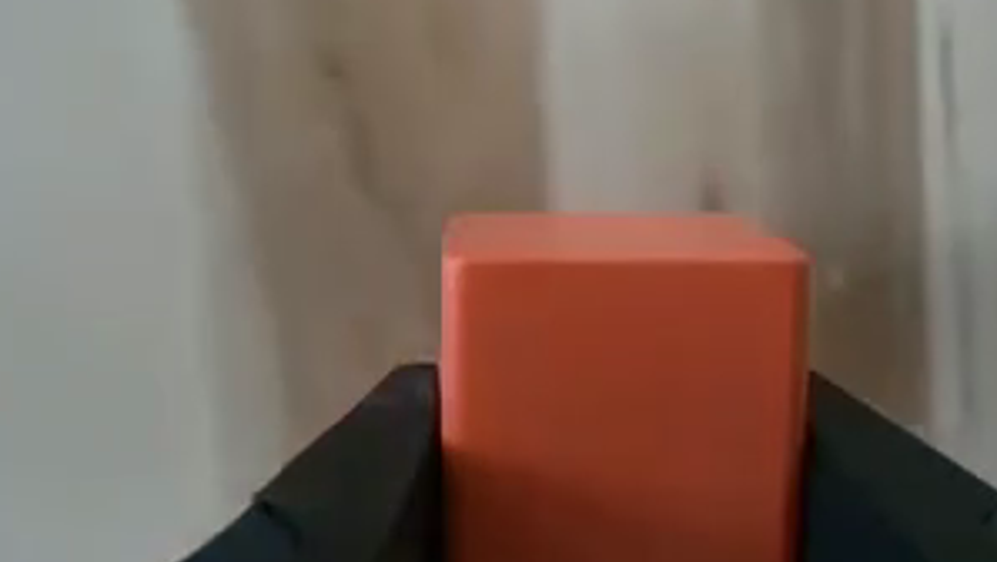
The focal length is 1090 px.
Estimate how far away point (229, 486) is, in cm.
13.7
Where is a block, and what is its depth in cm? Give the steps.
Pixel: (623, 319)
Edge pixels: (443, 418), (804, 418)
Apparent span = 804 - 443 = 361 px
True span: about 3.1 cm
Depth = focal length * true span / apparent span = 1090 * 3.1 / 361 = 9.4 cm
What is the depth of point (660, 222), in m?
0.113
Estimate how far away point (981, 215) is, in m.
0.129
